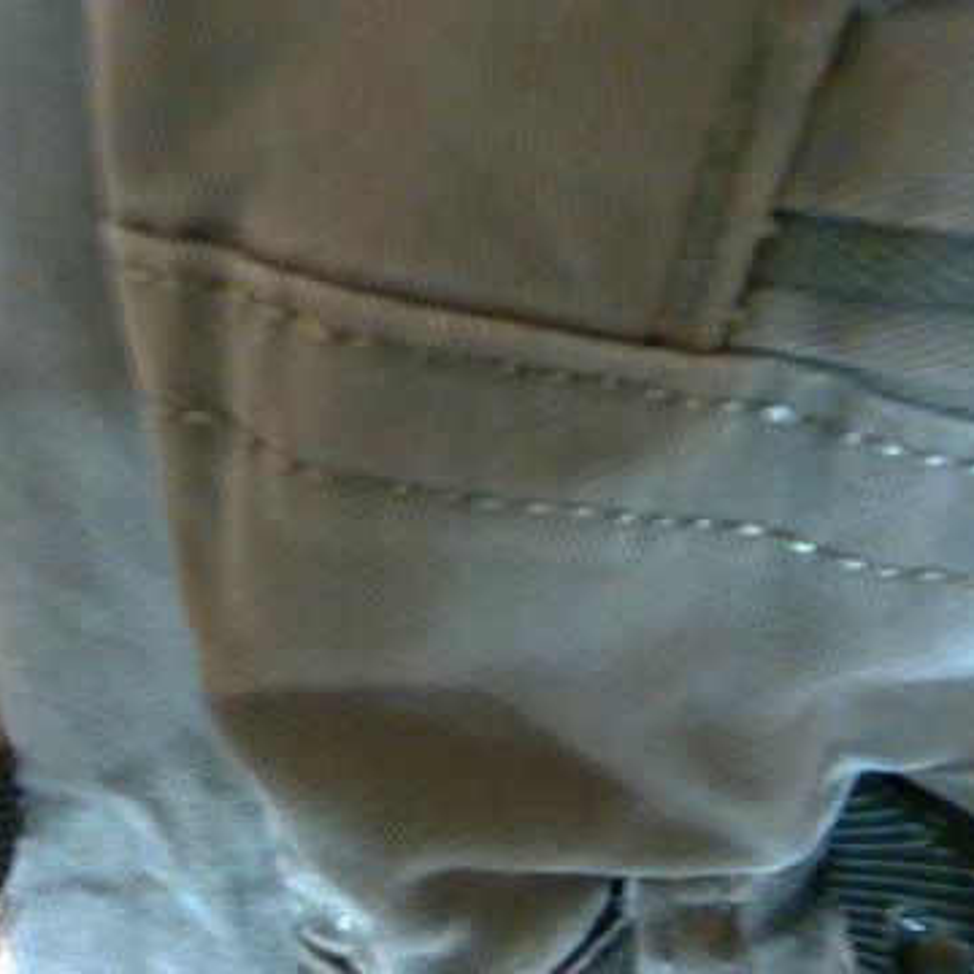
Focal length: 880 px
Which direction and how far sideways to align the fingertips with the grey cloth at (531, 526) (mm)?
Right: 10 millimeters
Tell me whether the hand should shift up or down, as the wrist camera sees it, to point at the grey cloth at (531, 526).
Up
